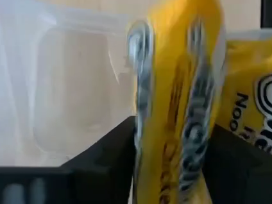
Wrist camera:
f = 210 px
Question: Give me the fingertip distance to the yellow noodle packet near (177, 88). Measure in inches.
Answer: Right now, the yellow noodle packet near (177, 88) is 1.9 in from the gripper tips.

